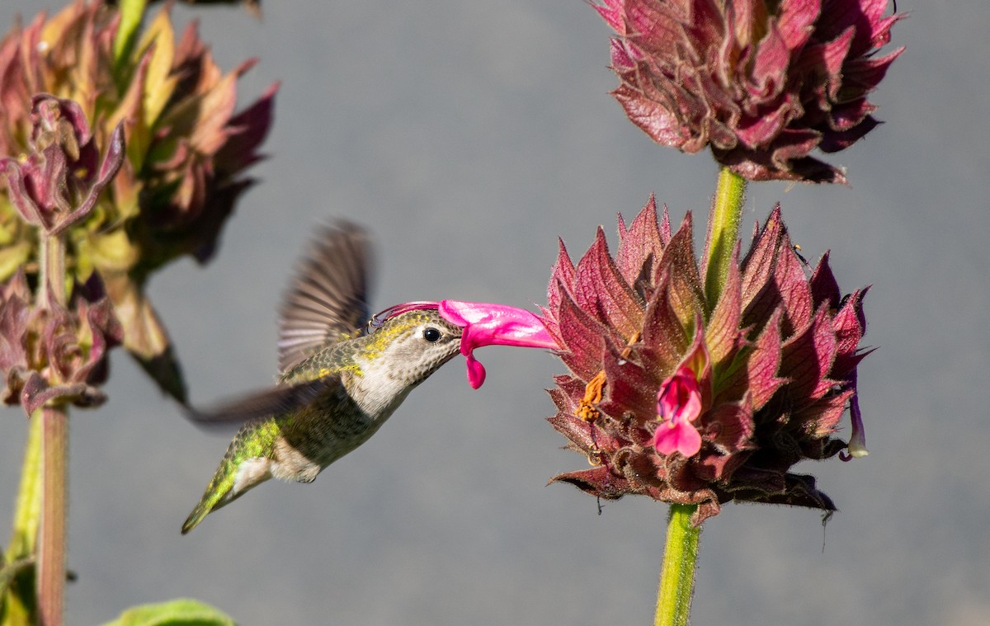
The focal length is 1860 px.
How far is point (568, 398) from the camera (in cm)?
37.6
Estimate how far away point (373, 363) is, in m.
0.498
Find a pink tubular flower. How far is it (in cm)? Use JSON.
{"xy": [483, 328], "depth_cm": 42.7}
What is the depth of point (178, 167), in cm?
51.9
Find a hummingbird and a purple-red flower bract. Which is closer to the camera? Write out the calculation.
Hummingbird: at (325, 373), depth ≈ 50.2 cm
Purple-red flower bract: at (701, 368), depth ≈ 35.9 cm
Compare the depths: 35.9 < 50.2
Answer: purple-red flower bract
